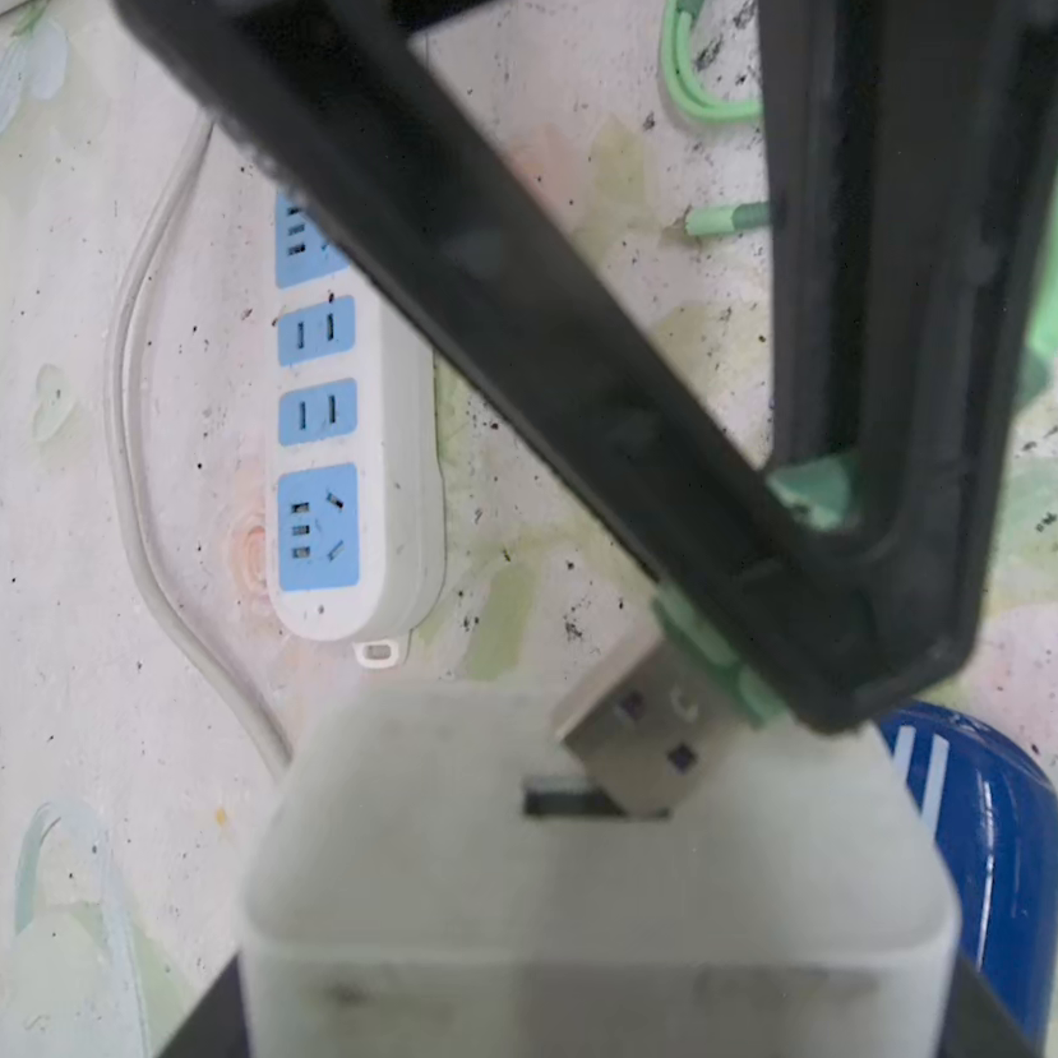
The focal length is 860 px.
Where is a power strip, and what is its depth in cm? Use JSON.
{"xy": [357, 504], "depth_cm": 26.0}
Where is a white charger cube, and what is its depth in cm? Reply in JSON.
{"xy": [578, 1020], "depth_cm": 6.4}
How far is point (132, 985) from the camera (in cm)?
33.8
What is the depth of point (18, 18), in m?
0.452
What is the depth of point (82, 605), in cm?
38.0
